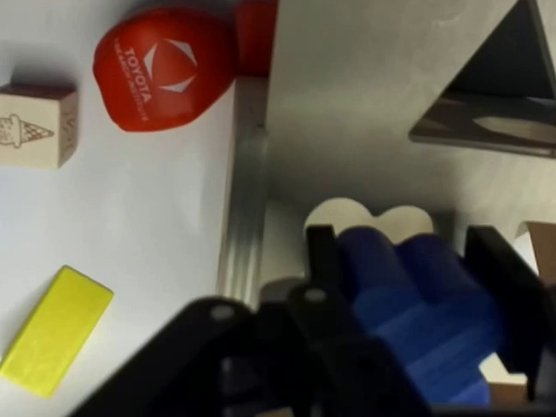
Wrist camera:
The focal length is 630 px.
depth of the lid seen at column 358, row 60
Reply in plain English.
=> The camera is separated from the lid seen at column 358, row 60 by 0.154 m.
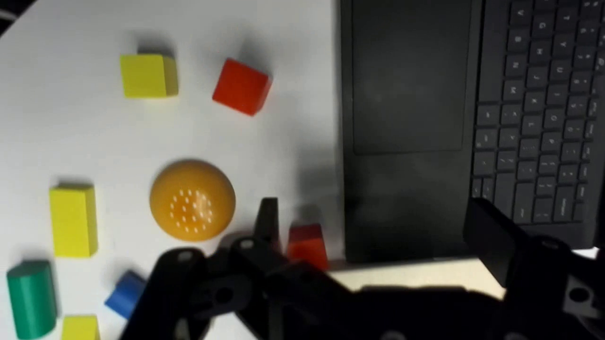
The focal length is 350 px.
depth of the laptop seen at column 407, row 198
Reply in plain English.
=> The camera is separated from the laptop seen at column 407, row 198 by 0.296 m.
